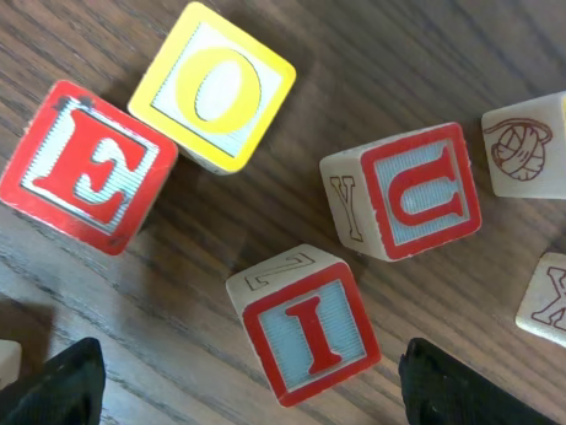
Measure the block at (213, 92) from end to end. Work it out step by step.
Actual span ≈ 3.0 cm
Edges: (156, 55), (267, 127)
Span in pixels = √((267 - 156)² + (127 - 55)²) = 132 px
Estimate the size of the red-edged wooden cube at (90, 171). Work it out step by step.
Actual span ≈ 3.1 cm
Edges: (25, 135), (151, 205)
Span in pixels = √((151 - 25)² + (205 - 135)²) = 144 px
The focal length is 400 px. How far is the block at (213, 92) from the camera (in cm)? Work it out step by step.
Distance = focal length · actual span / span in pixels = 400 · 3.0 / 132 = 9.1 cm
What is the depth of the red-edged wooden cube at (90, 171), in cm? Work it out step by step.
Distance = focal length · actual span / span in pixels = 400 · 3.1 / 144 = 8.6 cm
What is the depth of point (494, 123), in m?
0.131
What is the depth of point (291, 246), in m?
0.130
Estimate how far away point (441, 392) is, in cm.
7.3
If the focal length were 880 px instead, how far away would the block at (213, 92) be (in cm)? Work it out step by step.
Distance = focal length · actual span / span in pixels = 880 · 3.0 / 132 = 20.0 cm
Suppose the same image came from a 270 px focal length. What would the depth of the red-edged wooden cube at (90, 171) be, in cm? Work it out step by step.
Distance = focal length · actual span / span in pixels = 270 · 3.1 / 144 = 5.8 cm
